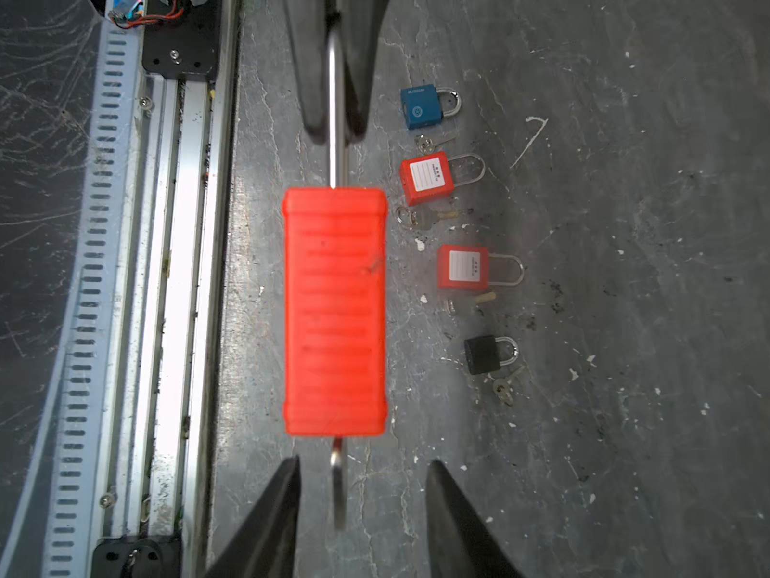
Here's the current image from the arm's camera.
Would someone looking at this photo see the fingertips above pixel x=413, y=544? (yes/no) Yes.
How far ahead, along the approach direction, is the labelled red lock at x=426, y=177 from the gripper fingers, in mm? 268 mm.
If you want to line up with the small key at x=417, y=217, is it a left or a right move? Right.
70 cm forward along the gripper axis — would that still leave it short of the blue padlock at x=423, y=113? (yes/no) No.
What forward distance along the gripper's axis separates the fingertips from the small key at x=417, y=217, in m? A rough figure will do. 0.27 m.
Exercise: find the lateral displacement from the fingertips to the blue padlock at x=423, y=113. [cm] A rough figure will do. 7 cm right.
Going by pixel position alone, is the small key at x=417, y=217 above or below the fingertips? Above.
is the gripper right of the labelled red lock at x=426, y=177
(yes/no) No.
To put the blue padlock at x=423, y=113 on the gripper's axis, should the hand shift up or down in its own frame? Up.
